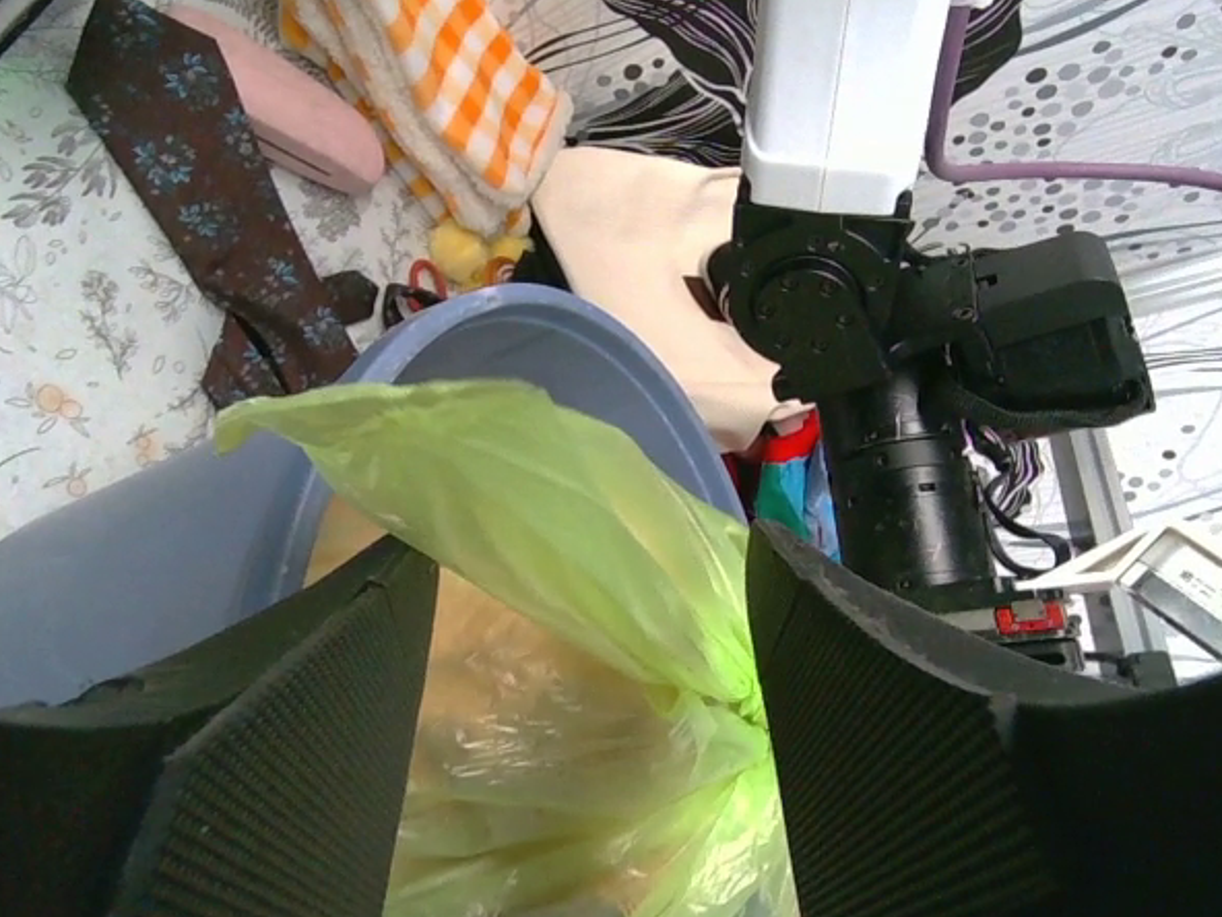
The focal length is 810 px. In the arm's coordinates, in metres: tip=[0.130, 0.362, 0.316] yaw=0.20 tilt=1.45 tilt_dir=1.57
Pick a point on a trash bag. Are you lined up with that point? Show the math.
Trash bag: at (595, 777)
Going straight down, the gripper lands at: (589, 538)
Offset right in the picture ≈ 0.038 m
Offset up in the picture ≈ -0.039 m
Picture right, in the arm's axes = (cos(yaw), sin(yaw)) = (cos(0.20), sin(0.20)) = (0.980, 0.199)
Picture up, in the arm's axes = (-sin(yaw), cos(yaw)) = (-0.199, 0.980)
Move = offset right × picture right + offset up × picture up = 0.038 × (0.980, 0.199) + (-0.039) × (-0.199, 0.980) = (0.045, -0.031) m
Goal = tip + move = (0.130, 0.362) + (0.045, -0.031) = (0.175, 0.331) m
Length of the move = √(0.045² + (-0.031)²) = 0.055 m
Lined up (within 0.02 m)? 0.055 ≥ 0.02, so no
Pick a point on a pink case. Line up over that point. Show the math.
Pink case: at (310, 133)
Going straight down, the gripper lands at: (589, 538)
Offset right in the picture ≈ 0.093 m, ignoring height (the point only appears left of the landing spot because of the viewpoint)
Offset up in the picture ≈ 0.347 m
Picture right, in the arm's axes = (cos(yaw), sin(yaw)) = (cos(0.20), sin(0.20)) = (0.980, 0.199)
Picture up, in the arm's axes = (-sin(yaw), cos(yaw)) = (-0.199, 0.980)
Move = offset right × picture right + offset up × picture up = 0.093 × (0.980, 0.199) + 0.347 × (-0.199, 0.980) = (0.022, 0.359) m
Goal = tip + move = (0.130, 0.362) + (0.022, 0.359) = (0.152, 0.721) m
Length of the move = √(0.022² + 0.359²) = 0.360 m
Lined up before moving (within 0.02 m)? 0.360 ≥ 0.02, so no
